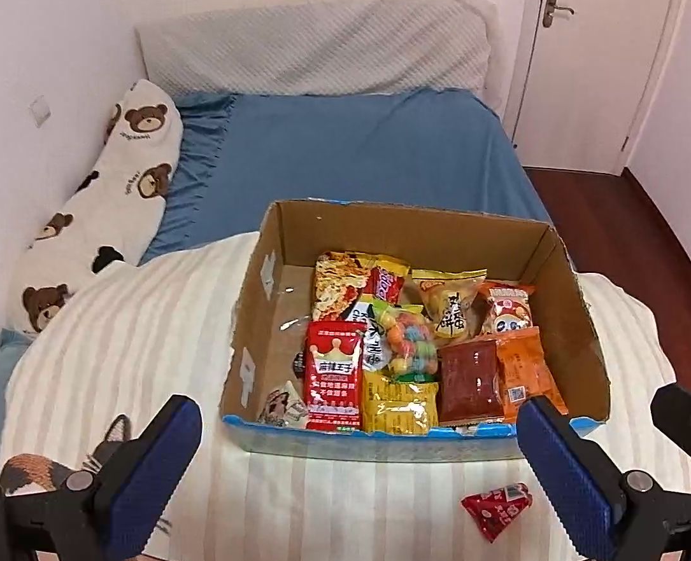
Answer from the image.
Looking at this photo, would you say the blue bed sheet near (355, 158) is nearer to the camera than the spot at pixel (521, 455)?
No.
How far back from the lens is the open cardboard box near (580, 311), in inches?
14.1 in.
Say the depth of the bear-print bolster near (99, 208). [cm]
100.2 cm.
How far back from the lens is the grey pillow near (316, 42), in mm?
1387 mm.
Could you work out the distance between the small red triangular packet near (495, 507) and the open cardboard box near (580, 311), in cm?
22.1 cm.
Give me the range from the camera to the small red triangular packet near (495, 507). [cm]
32.8 cm.
